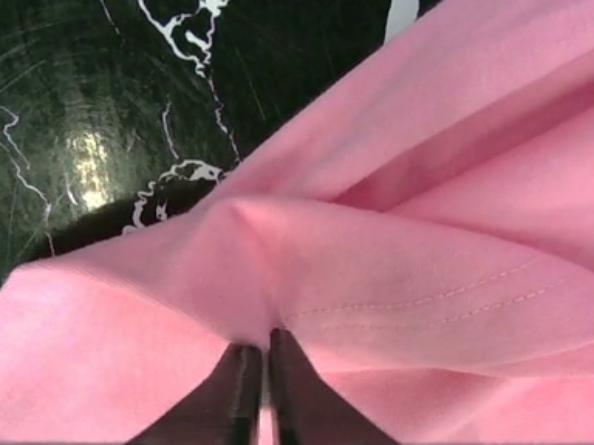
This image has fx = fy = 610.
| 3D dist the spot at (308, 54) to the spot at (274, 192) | 3 cm |
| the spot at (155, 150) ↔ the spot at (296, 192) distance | 4 cm |
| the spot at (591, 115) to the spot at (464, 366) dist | 7 cm |
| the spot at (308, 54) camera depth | 14 cm |
